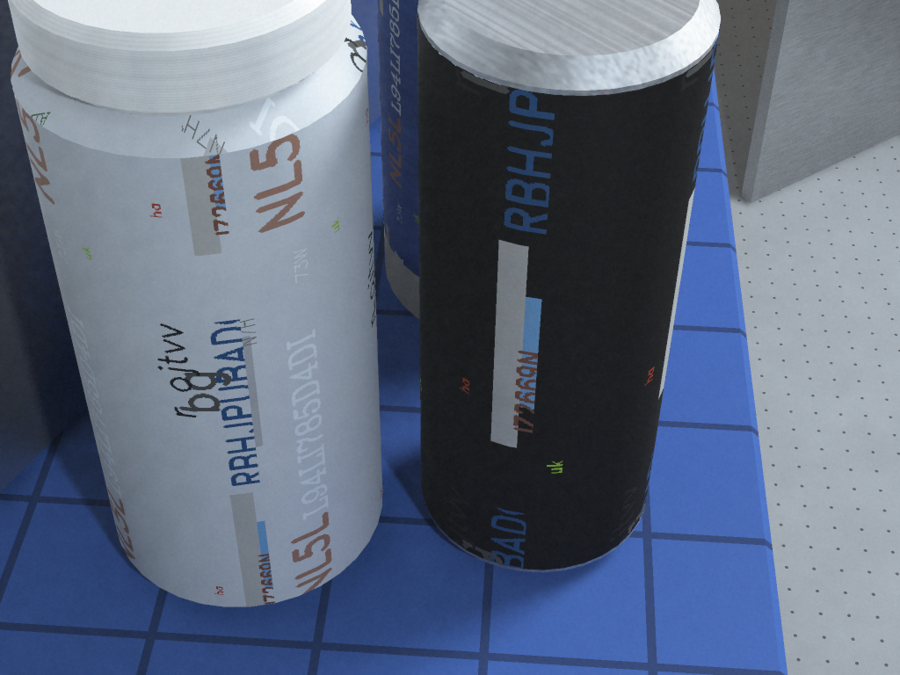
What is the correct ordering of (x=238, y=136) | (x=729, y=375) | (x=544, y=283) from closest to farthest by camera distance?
(x=238, y=136) → (x=544, y=283) → (x=729, y=375)

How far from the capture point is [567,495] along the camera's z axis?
0.985 ft

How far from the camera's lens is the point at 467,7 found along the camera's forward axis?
24.3 cm

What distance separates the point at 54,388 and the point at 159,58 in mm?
143

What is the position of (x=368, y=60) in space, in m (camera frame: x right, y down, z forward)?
(-0.024, -0.083, 0.430)

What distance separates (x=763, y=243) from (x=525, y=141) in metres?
1.175

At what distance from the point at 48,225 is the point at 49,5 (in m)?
0.047

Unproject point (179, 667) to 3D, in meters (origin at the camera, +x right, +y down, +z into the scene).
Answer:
(-0.057, 0.070, 0.303)

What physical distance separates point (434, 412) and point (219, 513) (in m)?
0.050

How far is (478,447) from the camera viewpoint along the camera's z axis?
296 mm

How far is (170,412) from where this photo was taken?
268 mm

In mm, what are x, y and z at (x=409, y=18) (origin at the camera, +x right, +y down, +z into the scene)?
(-9, -72, 324)

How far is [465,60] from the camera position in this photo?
0.237 m

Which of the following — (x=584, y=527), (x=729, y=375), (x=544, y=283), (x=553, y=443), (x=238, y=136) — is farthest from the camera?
(x=729, y=375)

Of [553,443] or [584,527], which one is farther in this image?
[584,527]

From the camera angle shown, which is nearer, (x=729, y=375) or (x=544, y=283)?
(x=544, y=283)

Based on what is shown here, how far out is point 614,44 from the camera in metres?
0.234

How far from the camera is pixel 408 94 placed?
0.339 meters

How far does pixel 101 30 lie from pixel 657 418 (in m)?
0.149

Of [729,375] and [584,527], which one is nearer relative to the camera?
[584,527]

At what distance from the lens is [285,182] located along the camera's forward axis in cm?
23.7

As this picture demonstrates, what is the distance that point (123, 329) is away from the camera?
0.256 meters

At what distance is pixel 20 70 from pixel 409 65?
0.112m
